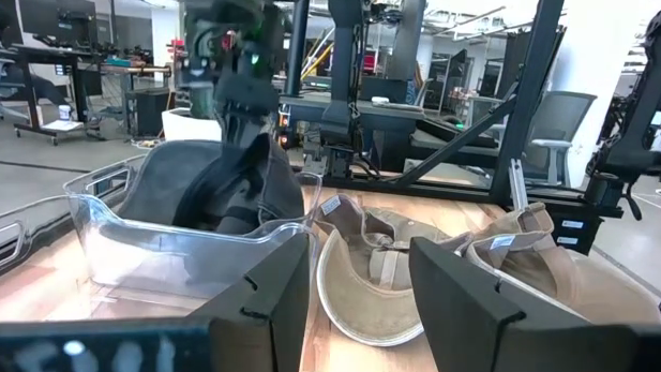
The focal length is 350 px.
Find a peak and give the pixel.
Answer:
(255, 154)

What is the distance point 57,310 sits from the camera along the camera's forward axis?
1.073ft

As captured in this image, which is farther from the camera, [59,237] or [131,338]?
[59,237]

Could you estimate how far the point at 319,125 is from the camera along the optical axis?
2.458 feet

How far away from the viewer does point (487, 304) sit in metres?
0.065

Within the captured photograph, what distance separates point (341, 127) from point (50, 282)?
52.3cm

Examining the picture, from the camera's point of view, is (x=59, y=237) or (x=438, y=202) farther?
(x=438, y=202)

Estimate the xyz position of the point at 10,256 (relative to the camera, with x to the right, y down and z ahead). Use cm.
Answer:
(-36.4, 8.0, 39.2)

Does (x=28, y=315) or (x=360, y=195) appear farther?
(x=360, y=195)

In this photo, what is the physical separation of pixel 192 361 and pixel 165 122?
1.888ft

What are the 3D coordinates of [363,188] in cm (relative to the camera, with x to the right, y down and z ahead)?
(7.0, 0.5, 72.6)

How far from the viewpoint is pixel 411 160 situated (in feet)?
2.805

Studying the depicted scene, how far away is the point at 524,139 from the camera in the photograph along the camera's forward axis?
73.4 cm

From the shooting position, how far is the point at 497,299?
6.7 cm

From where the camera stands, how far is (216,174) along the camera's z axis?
39.0cm

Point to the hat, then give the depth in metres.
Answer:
(219, 181), 0.392 metres

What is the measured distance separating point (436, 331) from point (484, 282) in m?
0.021

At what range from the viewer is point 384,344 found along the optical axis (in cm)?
31.2

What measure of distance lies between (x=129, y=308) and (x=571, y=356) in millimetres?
381
